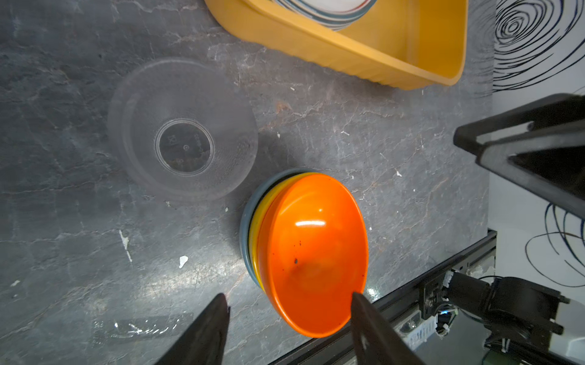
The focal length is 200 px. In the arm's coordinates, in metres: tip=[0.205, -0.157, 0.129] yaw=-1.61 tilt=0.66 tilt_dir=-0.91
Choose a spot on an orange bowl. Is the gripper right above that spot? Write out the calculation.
Orange bowl: pixel (313, 253)
Where the gripper would land: (222, 234)
Offset right in the image ≈ 0.078 m
Offset up in the image ≈ -0.019 m
Image right, in the arm's axes = (cos(yaw), sin(yaw)) = (cos(-1.61), sin(-1.61)) = (-0.039, -0.999)
Image up, in the arm's axes = (-sin(yaw), cos(yaw)) = (0.999, -0.039)
Move = offset right × image right + offset up × image up = 0.078 × (-0.039, -0.999) + (-0.019) × (0.999, -0.039) = (-0.022, -0.077) m
Target = tip + move = (0.205, -0.157) + (-0.022, -0.077) = (0.183, -0.234) m
Length of the move = √((-0.022)² + (-0.077)²) = 0.080 m
Lined up (within 0.02 m)? 0.080 ≥ 0.02, so no
